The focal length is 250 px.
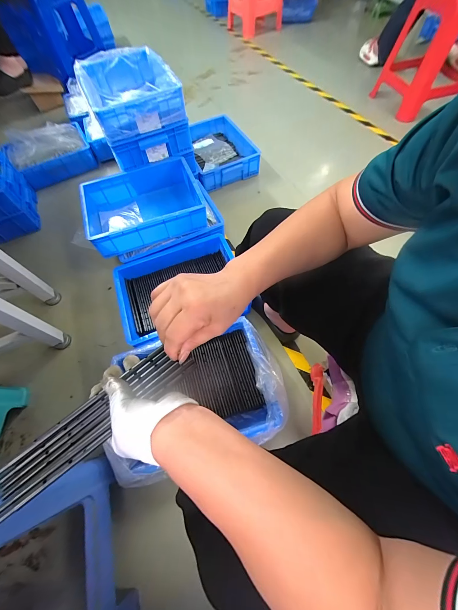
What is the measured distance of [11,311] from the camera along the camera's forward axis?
25.83 inches

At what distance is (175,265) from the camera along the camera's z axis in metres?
0.93

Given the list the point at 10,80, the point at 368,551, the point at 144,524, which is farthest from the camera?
the point at 10,80

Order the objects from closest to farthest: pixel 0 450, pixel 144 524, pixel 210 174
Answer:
pixel 144 524, pixel 0 450, pixel 210 174

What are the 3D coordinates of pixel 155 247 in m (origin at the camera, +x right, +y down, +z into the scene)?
(-0.274, -0.216, 0.912)

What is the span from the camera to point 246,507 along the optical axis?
0.662 feet

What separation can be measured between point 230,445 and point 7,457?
84.8 centimetres

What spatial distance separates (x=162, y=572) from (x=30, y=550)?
32.9cm

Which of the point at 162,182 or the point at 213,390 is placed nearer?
the point at 213,390

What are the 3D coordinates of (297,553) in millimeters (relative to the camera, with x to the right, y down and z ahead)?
(50, 179, 181)

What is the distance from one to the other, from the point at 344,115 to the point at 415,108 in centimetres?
35.7

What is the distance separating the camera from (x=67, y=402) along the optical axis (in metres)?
0.78

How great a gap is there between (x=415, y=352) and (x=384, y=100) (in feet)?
6.44

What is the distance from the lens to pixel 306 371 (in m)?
0.77

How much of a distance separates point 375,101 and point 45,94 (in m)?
2.30

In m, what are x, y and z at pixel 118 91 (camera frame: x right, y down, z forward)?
(-0.510, -0.985, 1.114)

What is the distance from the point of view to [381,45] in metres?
1.36

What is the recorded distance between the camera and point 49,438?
0.27m

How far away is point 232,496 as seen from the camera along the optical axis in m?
0.21

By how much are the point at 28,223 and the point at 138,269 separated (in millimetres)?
685

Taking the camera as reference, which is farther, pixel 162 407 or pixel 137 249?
pixel 137 249

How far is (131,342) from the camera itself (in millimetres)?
735
